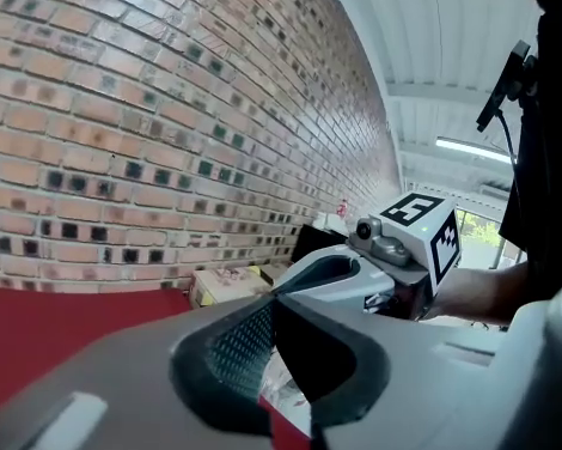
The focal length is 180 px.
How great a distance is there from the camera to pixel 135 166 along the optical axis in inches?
14.68

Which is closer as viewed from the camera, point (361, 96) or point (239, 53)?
point (239, 53)

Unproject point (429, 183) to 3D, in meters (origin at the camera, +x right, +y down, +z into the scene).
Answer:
(3.910, -0.999, 3.917)

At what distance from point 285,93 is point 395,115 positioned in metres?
2.769

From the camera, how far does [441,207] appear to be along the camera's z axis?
13.9cm

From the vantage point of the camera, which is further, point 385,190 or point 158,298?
point 385,190

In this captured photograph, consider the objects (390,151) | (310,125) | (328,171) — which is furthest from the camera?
(390,151)

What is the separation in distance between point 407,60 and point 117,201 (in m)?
2.585

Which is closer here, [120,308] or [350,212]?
[120,308]

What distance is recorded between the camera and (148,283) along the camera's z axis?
50.1cm

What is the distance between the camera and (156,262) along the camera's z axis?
0.502 meters

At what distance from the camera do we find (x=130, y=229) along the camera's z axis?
41.4 centimetres

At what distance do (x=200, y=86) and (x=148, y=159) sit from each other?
0.257 metres

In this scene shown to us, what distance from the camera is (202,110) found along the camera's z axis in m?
0.443

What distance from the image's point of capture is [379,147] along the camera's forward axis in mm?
1896

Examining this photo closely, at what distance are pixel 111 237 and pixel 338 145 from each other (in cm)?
126.0

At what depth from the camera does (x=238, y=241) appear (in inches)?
29.18

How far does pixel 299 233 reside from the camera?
108.5cm

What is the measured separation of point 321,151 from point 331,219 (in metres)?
0.419

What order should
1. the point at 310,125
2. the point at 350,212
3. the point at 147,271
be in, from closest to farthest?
the point at 147,271 < the point at 310,125 < the point at 350,212

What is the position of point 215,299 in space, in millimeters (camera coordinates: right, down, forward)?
(-192, 226, 507)

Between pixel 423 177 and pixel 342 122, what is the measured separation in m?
4.518

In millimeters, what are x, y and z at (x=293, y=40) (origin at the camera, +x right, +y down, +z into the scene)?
(62, -785, 548)
